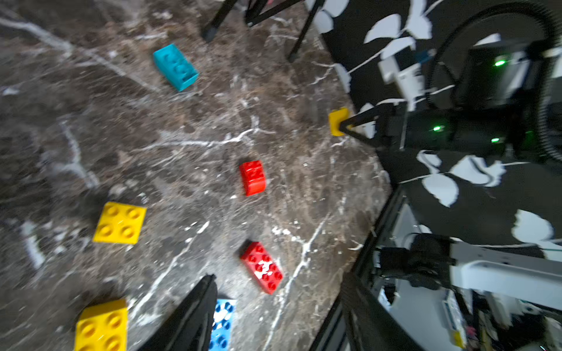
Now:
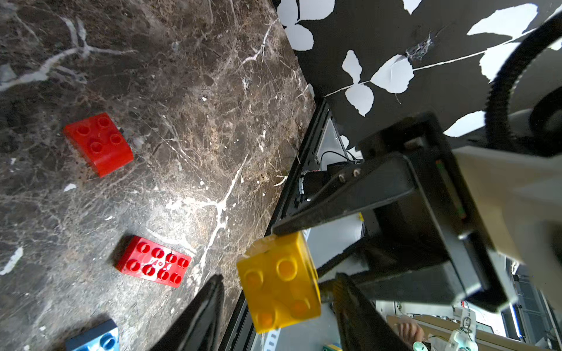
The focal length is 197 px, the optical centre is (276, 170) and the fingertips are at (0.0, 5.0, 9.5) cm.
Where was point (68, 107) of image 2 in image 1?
[242, 155]
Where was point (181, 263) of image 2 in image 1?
[276, 275]
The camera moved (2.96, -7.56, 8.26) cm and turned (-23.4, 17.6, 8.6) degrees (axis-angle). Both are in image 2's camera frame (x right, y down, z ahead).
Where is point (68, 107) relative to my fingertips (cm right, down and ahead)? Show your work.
In image 1: (242, 155)
Lens distortion: small
Corrected for the turn = (242, 155) rotated by (23.4, -17.6, -8.6) degrees = (154, 71)
Shift in x = 154 - 68 = 86 px
Pixels from centre = 154 - 276 = -122 px
Depth = (focal length * move right - pixels from centre * move ahead) / shift = (197 * 2.96 - (-122) * 8.26) / 86 = (583.12 - (-1007.72)) / 86 = 1590.84 / 86 = 18.5 cm
Right of the camera ~ -19.6 cm
Down from the camera ~ -5.5 cm
Offset = (right, down, depth) - fingertips = (-19.6, -5.5, 18.5) - (0.0, 5.0, 9.5) = (-19.6, -10.5, 9.0) cm
Between the fingers? no
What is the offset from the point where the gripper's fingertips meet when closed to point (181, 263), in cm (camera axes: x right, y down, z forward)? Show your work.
In image 1: (276, 275)
Lens distortion: small
Corrected for the turn = (276, 275) rotated by (23.4, -17.6, -8.6) degrees = (226, 191)
Shift in y = 191 - 263 = -72 px
Pixels from centre = 191 - 170 = 21 px
Depth = (focal length * move down - pixels from centre * move ahead) / shift = (197 * (-7.56) - 21 * 8.26) / (-72) = (-1489.32 - 173.46) / (-72) = -1662.78 / (-72) = 23.1 cm
Right of the camera ~ -11.1 cm
Down from the camera ~ 10.2 cm
Offset = (right, down, depth) - fingertips = (-11.1, 10.2, 23.1) - (0.0, 5.0, 9.5) = (-11.1, 5.2, 13.6) cm
Between the fingers? no
